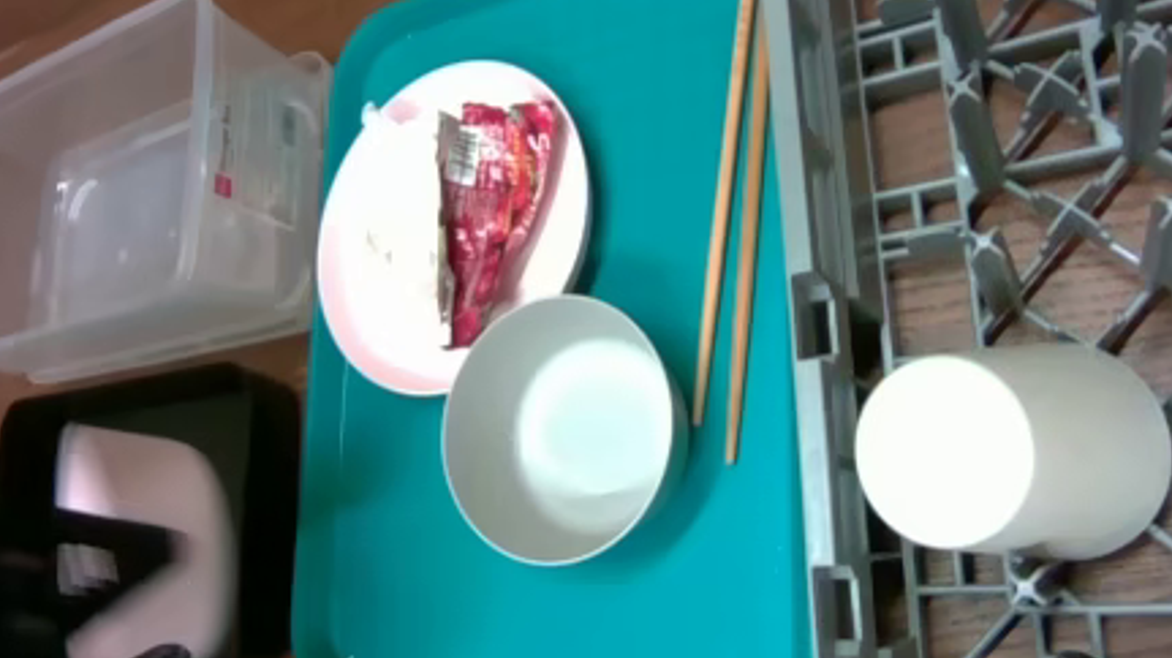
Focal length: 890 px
[request] From this photo, how wide is the bowl at (564, 428)?
[reply] 11.3 cm
[request] Find the distance between the chopstick at (721, 229) and the camera.
[reply] 41.2 cm
